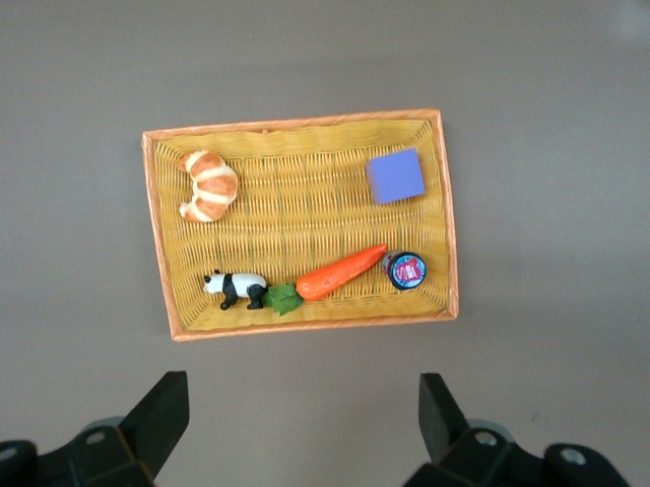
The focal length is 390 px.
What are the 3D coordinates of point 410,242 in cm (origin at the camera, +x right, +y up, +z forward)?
(12.1, 0.7, 57.9)

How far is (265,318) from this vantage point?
55.2 cm

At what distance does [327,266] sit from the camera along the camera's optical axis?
1.870 feet

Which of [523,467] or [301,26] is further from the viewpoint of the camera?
[301,26]

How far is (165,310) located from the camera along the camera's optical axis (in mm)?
594

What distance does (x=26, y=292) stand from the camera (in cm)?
58.9

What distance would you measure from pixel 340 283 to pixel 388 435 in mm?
260

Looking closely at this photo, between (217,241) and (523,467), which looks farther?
(217,241)

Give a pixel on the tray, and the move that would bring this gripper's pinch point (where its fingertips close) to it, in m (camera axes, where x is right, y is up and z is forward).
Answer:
[164, 244], offset (-0.212, 0.067, 0.367)

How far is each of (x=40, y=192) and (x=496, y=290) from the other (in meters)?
0.699

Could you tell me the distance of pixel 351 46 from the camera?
568 millimetres

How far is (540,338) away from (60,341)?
73.8 centimetres

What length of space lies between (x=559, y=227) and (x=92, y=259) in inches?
27.74

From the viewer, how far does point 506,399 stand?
0.611 m

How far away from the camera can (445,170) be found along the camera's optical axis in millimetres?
514

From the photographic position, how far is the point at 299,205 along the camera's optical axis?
1.903ft

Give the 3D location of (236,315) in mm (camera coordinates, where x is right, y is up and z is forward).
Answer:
(-132, -96, 562)

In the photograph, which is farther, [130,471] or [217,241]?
[217,241]
